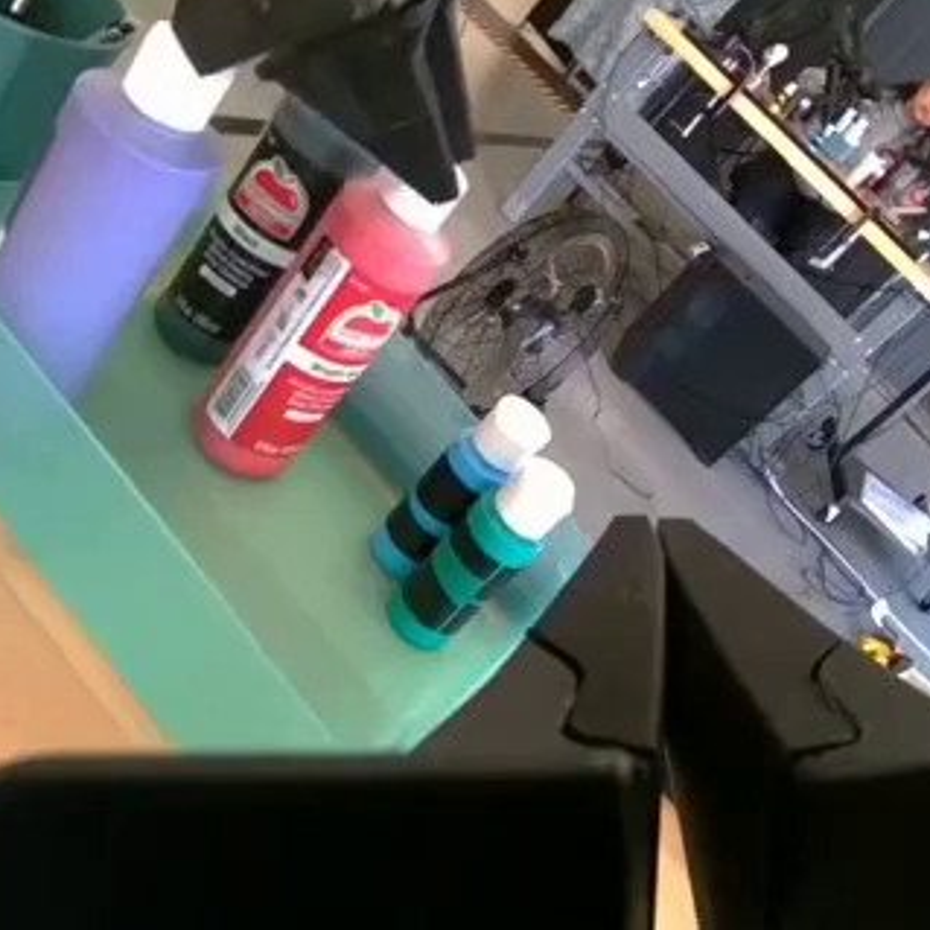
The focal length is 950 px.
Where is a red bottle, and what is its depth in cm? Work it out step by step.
Pixel: (365, 263)
Edge pixels: (271, 290), (372, 359)
Span in pixels = sqrt((372 - 271)**2 + (359 - 290)**2) = 122 px
Actual span ~ 4.9 cm
Depth = focal length * actual span / span in pixels = 950 * 4.9 / 122 = 38.2 cm
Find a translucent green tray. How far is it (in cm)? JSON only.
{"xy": [269, 610], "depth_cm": 37.9}
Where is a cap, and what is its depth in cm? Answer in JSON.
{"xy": [173, 94], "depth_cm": 29.3}
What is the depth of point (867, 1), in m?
4.519
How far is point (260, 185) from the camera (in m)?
0.400
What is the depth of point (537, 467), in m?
0.388
